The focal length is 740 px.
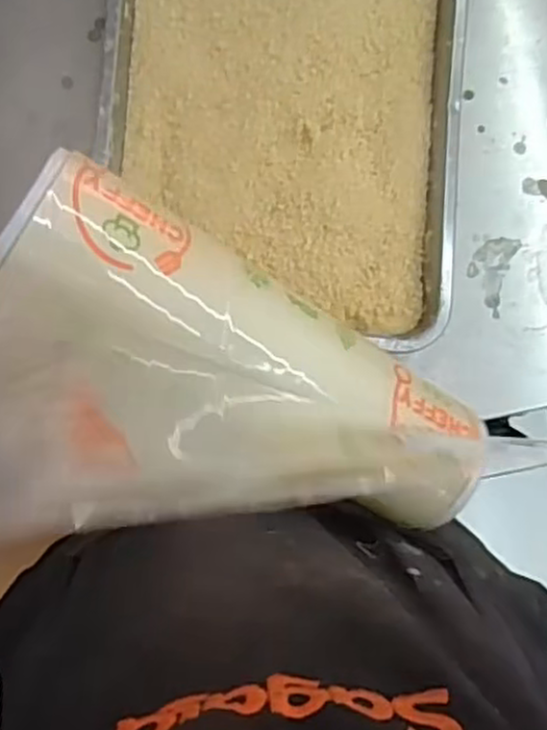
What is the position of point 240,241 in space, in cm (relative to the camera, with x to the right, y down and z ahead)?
(-2.7, -10.1, 60.2)

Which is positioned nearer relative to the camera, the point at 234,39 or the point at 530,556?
the point at 234,39

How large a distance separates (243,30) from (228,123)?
0.079 m

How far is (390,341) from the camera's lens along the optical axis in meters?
0.589

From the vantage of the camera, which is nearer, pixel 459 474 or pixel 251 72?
pixel 459 474

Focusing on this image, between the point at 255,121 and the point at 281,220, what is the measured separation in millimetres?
85

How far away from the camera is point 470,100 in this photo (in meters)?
0.646

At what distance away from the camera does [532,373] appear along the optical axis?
2.107ft

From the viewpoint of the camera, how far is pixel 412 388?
1.489 ft

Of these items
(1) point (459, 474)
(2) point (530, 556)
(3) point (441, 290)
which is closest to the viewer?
(1) point (459, 474)

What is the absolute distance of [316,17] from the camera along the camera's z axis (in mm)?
603

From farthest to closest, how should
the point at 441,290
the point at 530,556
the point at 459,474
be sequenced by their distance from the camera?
1. the point at 530,556
2. the point at 441,290
3. the point at 459,474

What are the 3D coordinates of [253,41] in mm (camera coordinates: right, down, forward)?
(-17, -268, 600)

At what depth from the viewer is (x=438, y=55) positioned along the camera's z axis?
2.018ft

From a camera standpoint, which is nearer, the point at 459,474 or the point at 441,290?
the point at 459,474

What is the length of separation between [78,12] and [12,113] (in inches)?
4.13

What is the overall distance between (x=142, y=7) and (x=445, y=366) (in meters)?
0.393

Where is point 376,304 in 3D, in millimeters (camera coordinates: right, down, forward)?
(85, -50, 608)

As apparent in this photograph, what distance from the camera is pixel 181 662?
11.80 inches

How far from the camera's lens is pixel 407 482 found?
1.512 feet

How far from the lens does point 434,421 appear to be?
0.452 meters

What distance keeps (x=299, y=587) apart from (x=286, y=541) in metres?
0.066

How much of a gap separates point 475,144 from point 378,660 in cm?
48.6
